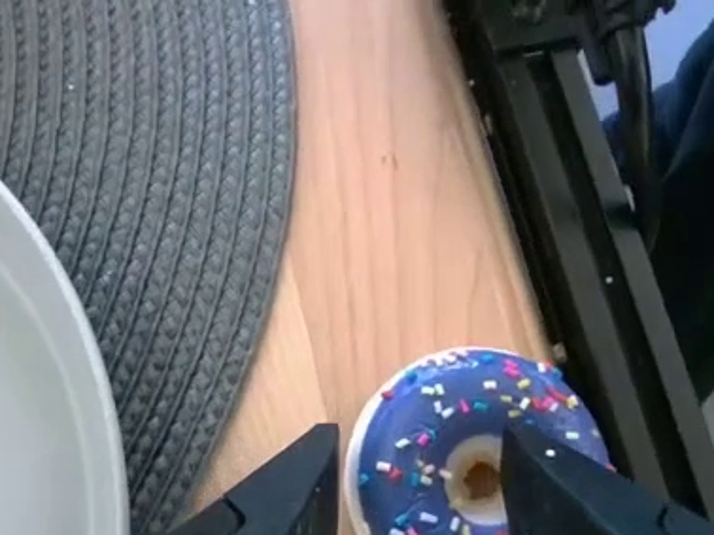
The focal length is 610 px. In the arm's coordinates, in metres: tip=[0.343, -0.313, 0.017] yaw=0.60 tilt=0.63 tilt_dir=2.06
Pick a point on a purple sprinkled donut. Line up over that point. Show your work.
Purple sprinkled donut: at (444, 496)
Where the gripper would land: (399, 456)
Error right in the picture ≈ 0.009 m
Error up in the picture ≈ -0.008 m
Picture right, in the arm's axes = (cos(yaw), sin(yaw)) = (cos(0.60), sin(0.60)) = (0.825, 0.565)
Picture up, in the arm's axes = (-sin(yaw), cos(yaw)) = (-0.565, 0.825)
Move = error right · picture right + error up · picture up = 0.009 · (0.825, 0.565) + (-0.008) · (-0.565, 0.825) = (0.012, -0.002) m
Goal = tip + move = (0.343, -0.313) + (0.012, -0.002) = (0.355, -0.315) m
Distance to move = √(0.012² + (-0.002)²) = 0.012 m
Lined up before the move (within 0.02 m)? 0.012 < 0.02, so yes
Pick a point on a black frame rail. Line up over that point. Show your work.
Black frame rail: at (588, 208)
Where the gripper would land: (399, 456)
Error right in the picture ≈ 0.047 m
Error up in the picture ≈ 0.056 m
Picture right, in the arm's axes = (cos(yaw), sin(yaw)) = (cos(0.60), sin(0.60)) = (0.825, 0.565)
Picture up, in the arm's axes = (-sin(yaw), cos(yaw)) = (-0.565, 0.825)
Move = error right · picture right + error up · picture up = 0.047 · (0.825, 0.565) + 0.056 · (-0.565, 0.825) = (0.007, 0.073) m
Goal = tip + move = (0.343, -0.313) + (0.007, 0.073) = (0.350, -0.240) m
Distance to move = √(0.007² + 0.073²) = 0.073 m
Lined up before the move (within 0.02 m)? 0.073 ≥ 0.02, so no
